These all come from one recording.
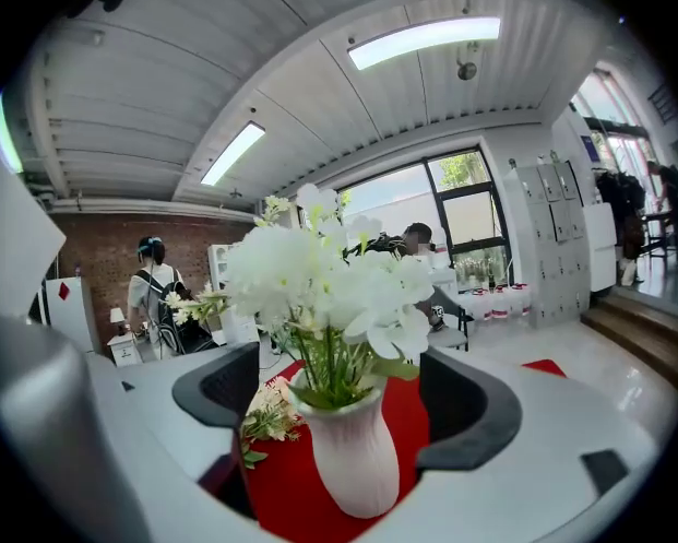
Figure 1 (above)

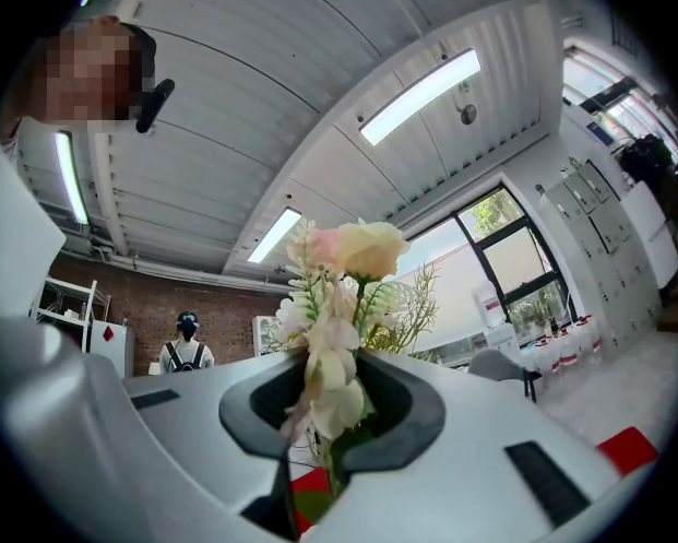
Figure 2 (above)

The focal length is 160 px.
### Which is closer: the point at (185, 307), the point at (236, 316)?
point at (185, 307)

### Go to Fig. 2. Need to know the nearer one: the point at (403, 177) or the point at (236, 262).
point at (403, 177)

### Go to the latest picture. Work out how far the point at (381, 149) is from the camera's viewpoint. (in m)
1.53

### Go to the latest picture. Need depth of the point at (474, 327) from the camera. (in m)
1.91

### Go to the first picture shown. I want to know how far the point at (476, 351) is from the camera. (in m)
1.36

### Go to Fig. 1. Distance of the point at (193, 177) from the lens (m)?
1.85

